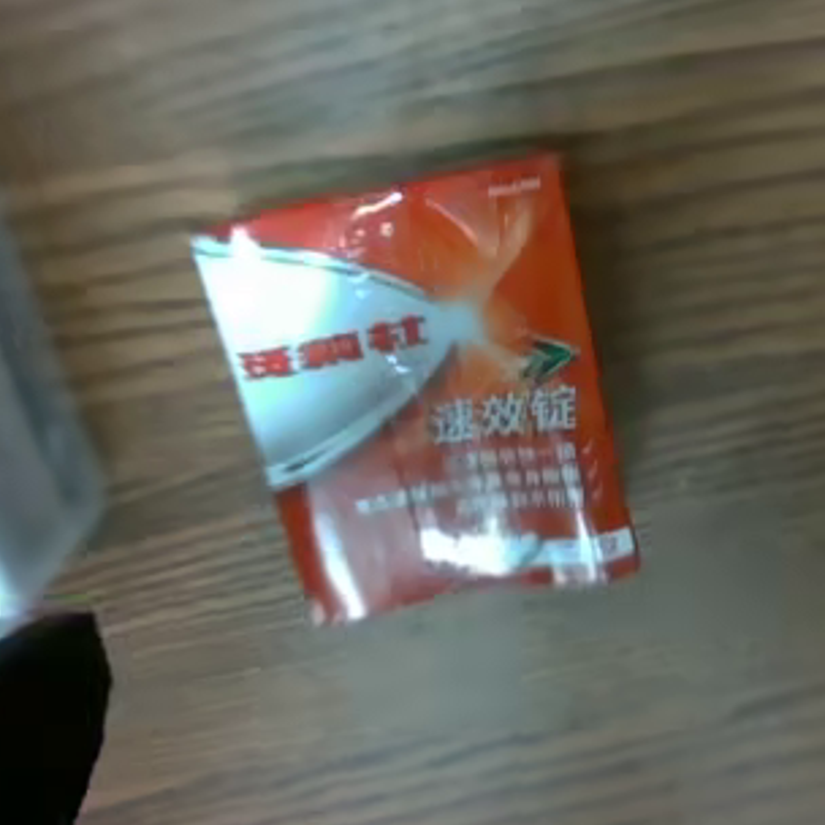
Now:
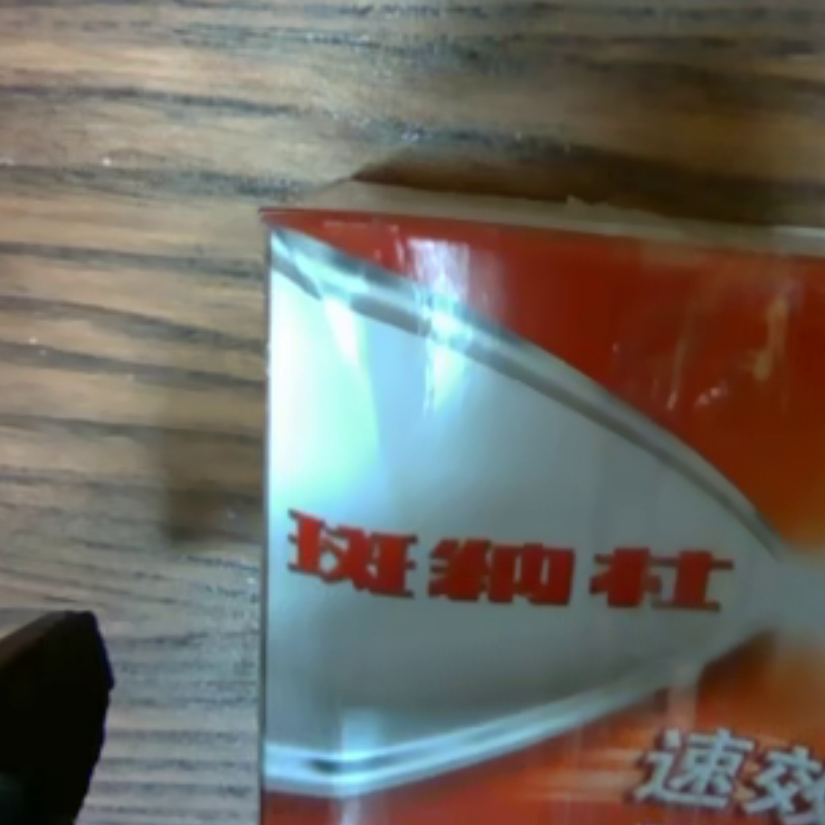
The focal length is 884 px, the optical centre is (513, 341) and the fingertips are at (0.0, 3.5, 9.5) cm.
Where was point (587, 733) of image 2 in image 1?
[399, 417]
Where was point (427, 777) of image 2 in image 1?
[338, 459]
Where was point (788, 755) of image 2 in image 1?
[488, 400]
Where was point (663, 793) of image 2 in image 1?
[447, 438]
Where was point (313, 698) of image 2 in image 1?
[274, 437]
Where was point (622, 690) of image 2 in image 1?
[405, 391]
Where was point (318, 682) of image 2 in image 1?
[274, 428]
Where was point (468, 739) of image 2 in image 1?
[348, 434]
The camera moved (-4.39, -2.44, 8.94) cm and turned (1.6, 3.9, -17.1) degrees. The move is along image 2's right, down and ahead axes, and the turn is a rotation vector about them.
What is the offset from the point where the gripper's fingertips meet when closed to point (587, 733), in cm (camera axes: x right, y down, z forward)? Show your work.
Match in image 1: (399, 417)
Lens distortion: small
With the camera's turn undone = (399, 417) rotated by (-1.6, -3.9, 17.1) degrees = (316, 396)
Parallax in y = 396 − 733 = -337 px
Pixels from centre = 396 − 341 = 55 px
Depth = (focal length × move down − pixels from centre × move ahead) ÷ parallax = (884 × (-2.44) − 55 × 8.94) ÷ (-337) = (-2156.96 − 491.7) ÷ (-337) = -2648.66 ÷ (-337) = 7.9 cm
Right of the camera = (x − centre x) × depth ÷ focal length = (587 − 513) × 7.9 ÷ 884 = 0.7 cm
Down from the camera = (y − centre y) × depth ÷ focal length = (733 − 341) × 7.9 ÷ 884 = 3.5 cm
From the fingertips = (right, down, depth) − fingertips = (0.7, 3.5, 7.9) − (0.0, 3.5, 9.5) = (0.7, 0.0, -1.6) cm
If I closed now, would that point be between the fingertips? yes
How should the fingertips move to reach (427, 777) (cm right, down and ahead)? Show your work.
Match in image 1: (338, 459)
Lens distortion: small
With the camera's turn undone = (338, 459) rotated by (-1.6, -3.9, 17.1) degrees = (243, 419)
Parallax in y = 419 − 777 = -358 px
Pixels from centre = 419 − 341 = 78 px
Depth = (focal length × move down − pixels from centre × move ahead) ÷ parallax = (884 × (-2.44) − 78 × 8.94) ÷ (-358) = (-2156.96 − 697.32) ÷ (-358) = -2854.28 ÷ (-358) = 8.0 cm
Right of the camera = (x − centre x) × depth ÷ focal length = (427 − 513) × 8.0 ÷ 884 = -0.8 cm
Down from the camera = (y − centre y) × depth ÷ focal length = (777 − 341) × 8.0 ÷ 884 = 3.9 cm
From the fingertips = (right, down, depth) − fingertips = (-0.8, 3.9, 8.0) − (0.0, 3.5, 9.5) = (-0.8, 0.4, -1.5) cm
If I closed now, would that point be between the fingertips? yes
